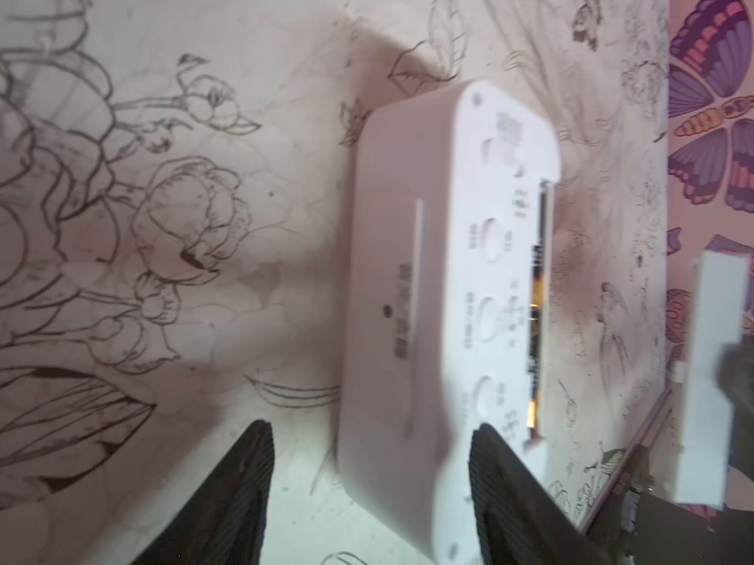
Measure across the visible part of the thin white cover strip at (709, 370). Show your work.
Real size ≈ 9.7 cm
Edge pixels: (695, 504), (722, 253)
Size in the image = √((722 - 695)² + (504 - 253)²) = 252 px
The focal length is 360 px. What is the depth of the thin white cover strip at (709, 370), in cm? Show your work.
Distance from the camera = focal length × real size / size in the image = 360 × 9.7 / 252 = 13.9 cm
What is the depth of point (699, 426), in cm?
14.7
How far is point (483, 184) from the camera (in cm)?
11.0
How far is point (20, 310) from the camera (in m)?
0.076
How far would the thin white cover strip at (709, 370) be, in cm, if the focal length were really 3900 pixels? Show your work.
Distance from the camera = focal length × real size / size in the image = 3900 × 9.7 / 252 = 150.1 cm
